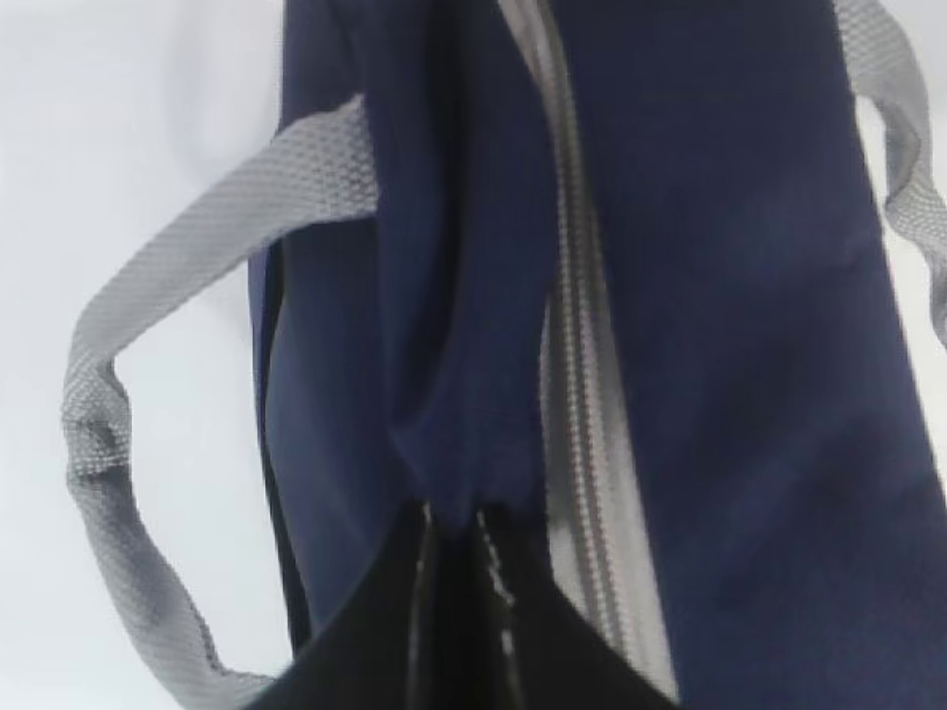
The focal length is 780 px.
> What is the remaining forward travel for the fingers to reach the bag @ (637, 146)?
around 0.064 metres
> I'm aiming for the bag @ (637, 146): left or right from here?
right
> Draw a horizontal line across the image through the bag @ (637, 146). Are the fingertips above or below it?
below
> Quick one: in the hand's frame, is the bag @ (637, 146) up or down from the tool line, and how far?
0.058 metres up
